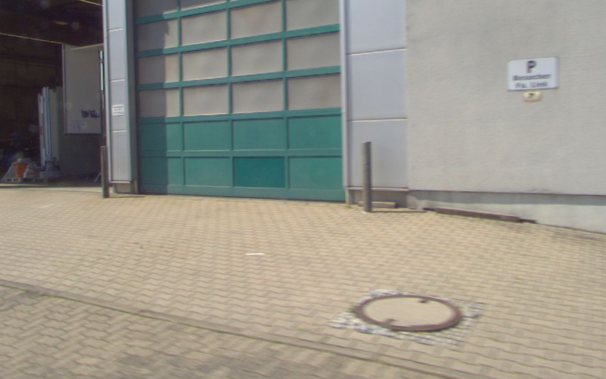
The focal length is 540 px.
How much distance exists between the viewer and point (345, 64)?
27.8 ft

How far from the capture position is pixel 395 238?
6.65m

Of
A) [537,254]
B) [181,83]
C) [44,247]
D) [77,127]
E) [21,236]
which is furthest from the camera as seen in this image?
[77,127]

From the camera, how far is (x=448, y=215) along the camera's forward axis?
7854 millimetres

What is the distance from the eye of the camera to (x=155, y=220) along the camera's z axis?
8.20 metres

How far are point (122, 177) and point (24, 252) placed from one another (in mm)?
4720

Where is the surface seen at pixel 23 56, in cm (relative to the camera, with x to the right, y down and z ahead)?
(-1762, -800, 3266)

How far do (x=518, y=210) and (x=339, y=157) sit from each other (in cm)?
280

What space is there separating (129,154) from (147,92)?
4.23 ft

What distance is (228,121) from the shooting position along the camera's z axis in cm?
992

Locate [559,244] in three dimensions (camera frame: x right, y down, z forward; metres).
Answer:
(2.95, 0.59, 6.58)

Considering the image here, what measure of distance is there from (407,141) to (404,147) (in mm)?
94

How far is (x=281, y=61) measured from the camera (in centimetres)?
930

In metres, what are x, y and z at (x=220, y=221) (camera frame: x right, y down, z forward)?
(-1.23, 0.45, 7.97)

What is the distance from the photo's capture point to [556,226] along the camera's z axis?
24.3 ft

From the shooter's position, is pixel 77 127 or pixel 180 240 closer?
pixel 180 240

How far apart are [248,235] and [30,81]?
1258 inches

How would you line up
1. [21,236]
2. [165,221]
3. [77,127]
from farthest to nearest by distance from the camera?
1. [77,127]
2. [165,221]
3. [21,236]

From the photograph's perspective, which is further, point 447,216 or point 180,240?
point 447,216

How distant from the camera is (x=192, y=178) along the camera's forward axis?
10448mm

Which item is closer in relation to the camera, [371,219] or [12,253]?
[12,253]

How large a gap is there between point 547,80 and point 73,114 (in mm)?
12083

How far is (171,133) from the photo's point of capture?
416 inches
